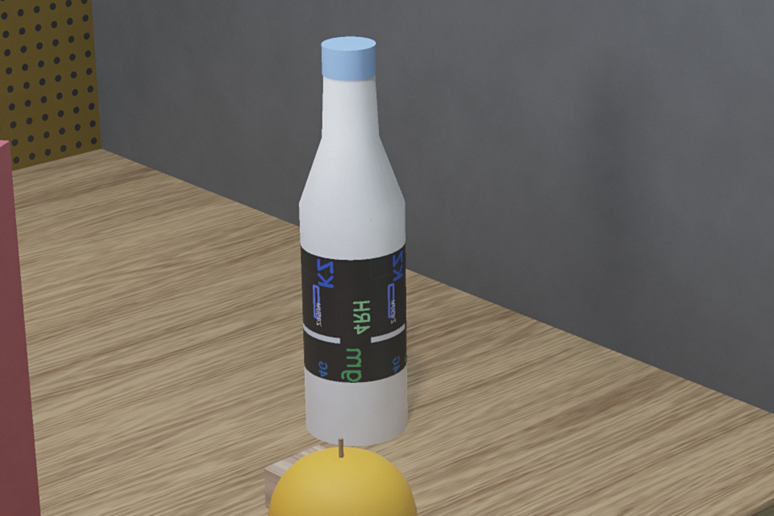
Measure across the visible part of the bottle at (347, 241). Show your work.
True size ≈ 5.9 cm
Edges: (300, 242), (405, 240)
Size in pixels = √((405 − 300)² + (242 − 240)²) = 105 px
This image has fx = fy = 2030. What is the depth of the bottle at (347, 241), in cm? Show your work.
Depth = focal length × true size ÷ size in pixels = 2030 × 5.9 ÷ 105 = 114.1 cm
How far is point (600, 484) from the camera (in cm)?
112.0
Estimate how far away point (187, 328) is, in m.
1.34
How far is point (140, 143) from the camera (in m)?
1.66
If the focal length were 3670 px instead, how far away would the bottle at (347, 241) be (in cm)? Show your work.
Depth = focal length × true size ÷ size in pixels = 3670 × 5.9 ÷ 105 = 206.2 cm
